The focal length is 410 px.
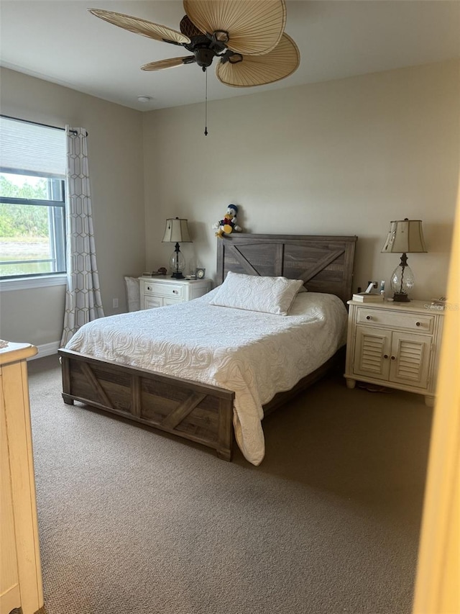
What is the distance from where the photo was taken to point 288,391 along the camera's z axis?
114 inches

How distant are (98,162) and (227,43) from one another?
289 centimetres

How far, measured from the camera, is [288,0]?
8.15ft

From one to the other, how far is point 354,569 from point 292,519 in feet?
1.18

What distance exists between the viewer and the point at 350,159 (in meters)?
3.87

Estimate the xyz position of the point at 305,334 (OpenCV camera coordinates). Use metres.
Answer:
(0.57, 0.21, 3.07)

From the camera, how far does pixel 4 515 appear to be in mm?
1276

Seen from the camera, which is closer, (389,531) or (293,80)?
(389,531)

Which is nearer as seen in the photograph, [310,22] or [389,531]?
[389,531]

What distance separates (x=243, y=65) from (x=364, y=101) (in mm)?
1675

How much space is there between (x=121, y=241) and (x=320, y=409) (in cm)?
322

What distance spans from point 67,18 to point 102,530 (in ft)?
10.4

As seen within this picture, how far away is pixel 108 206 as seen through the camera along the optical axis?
4.84 metres

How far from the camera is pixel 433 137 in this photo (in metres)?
3.47

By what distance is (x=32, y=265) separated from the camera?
4.20 meters

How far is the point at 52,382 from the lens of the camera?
361 cm

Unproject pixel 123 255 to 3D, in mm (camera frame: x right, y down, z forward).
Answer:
(-1335, -638, 5102)

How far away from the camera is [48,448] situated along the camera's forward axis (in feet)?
8.29

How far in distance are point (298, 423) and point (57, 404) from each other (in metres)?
1.84

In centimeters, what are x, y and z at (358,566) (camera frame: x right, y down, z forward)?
(53, 107, 169)

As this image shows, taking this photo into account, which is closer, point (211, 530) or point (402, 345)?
point (211, 530)

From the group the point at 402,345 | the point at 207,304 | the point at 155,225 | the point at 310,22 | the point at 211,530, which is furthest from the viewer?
the point at 155,225

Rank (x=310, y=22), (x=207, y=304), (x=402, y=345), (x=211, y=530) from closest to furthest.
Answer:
(x=211, y=530) → (x=310, y=22) → (x=402, y=345) → (x=207, y=304)
